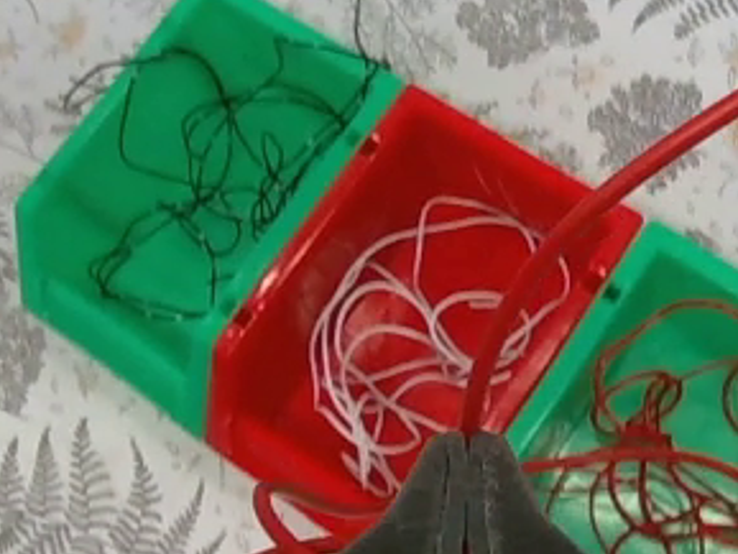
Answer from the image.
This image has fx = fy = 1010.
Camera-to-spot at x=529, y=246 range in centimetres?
46.9
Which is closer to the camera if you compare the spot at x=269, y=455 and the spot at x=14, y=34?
spot at x=269, y=455
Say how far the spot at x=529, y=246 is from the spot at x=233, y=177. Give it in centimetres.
15.7
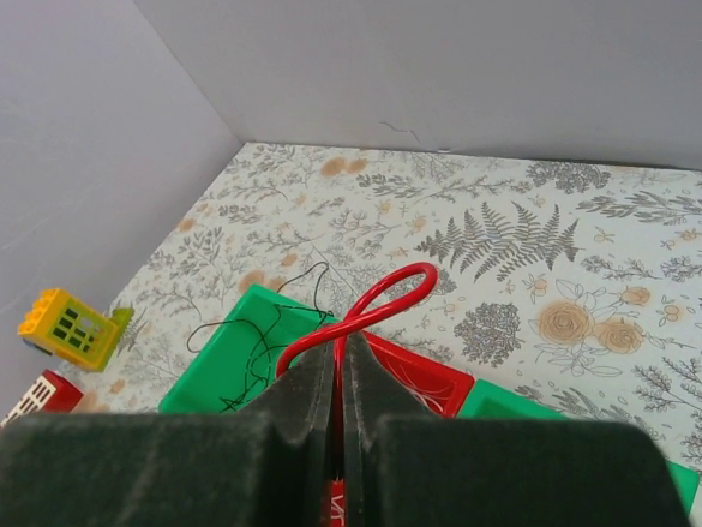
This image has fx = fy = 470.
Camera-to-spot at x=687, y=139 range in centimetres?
40.9
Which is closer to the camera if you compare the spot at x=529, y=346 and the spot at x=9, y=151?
spot at x=529, y=346
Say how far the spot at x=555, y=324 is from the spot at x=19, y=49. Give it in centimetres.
69.7
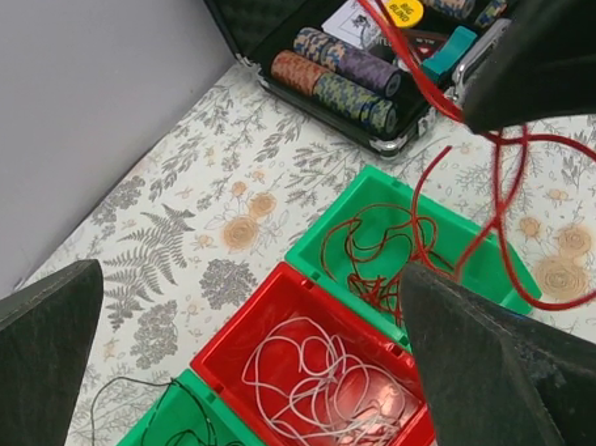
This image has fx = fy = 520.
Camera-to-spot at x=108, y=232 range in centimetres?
60.0
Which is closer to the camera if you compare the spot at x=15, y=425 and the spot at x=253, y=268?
spot at x=15, y=425
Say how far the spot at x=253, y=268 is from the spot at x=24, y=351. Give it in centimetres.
44.5
